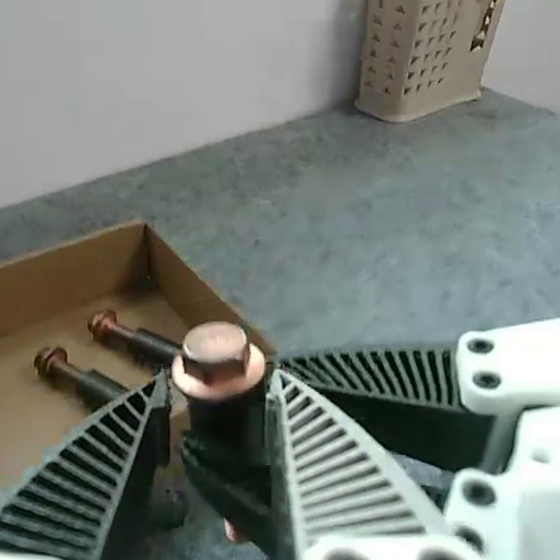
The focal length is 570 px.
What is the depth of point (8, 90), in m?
0.430
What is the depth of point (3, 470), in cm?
28.9
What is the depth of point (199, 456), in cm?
13.6
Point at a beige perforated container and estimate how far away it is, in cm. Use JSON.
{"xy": [426, 47], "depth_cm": 54.7}
